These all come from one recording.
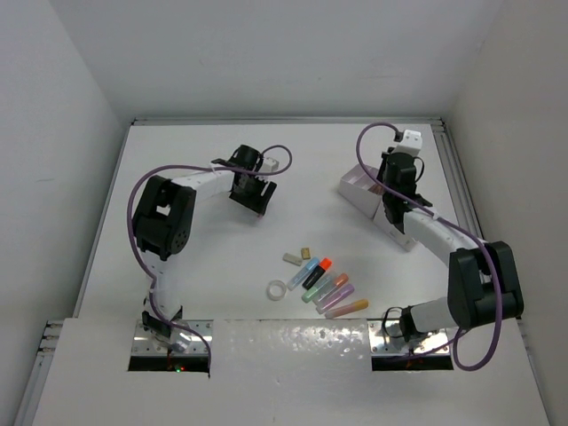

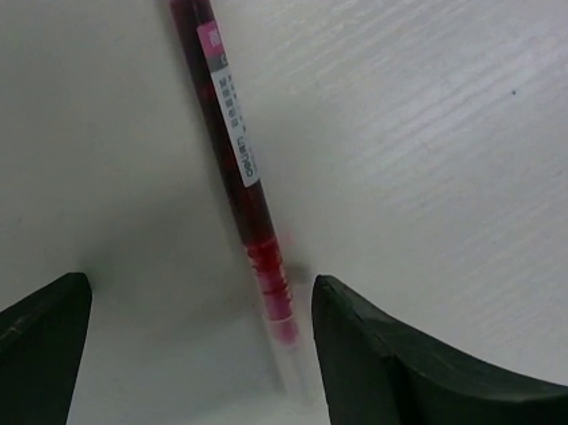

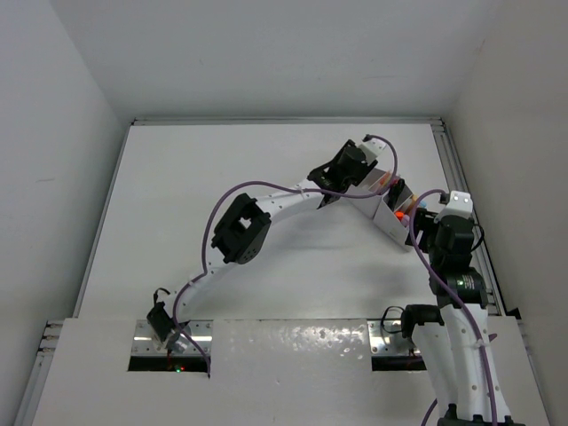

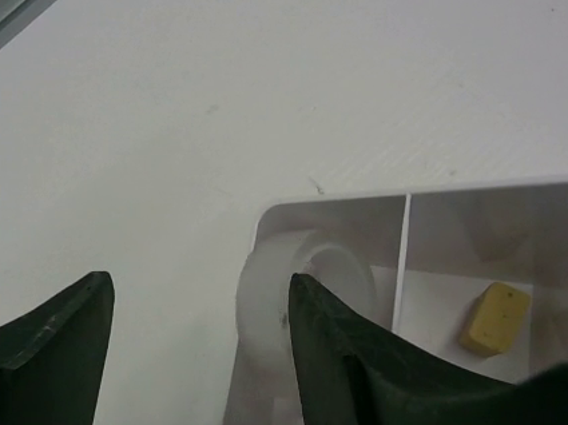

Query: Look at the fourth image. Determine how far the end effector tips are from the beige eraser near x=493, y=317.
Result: The distance separating the beige eraser near x=493, y=317 from the fingertips is 11.2 centimeters.
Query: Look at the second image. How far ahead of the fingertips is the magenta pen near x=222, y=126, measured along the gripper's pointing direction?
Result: Only counting the approach direction, the magenta pen near x=222, y=126 is forward of the fingertip plane by 1.6 centimeters.
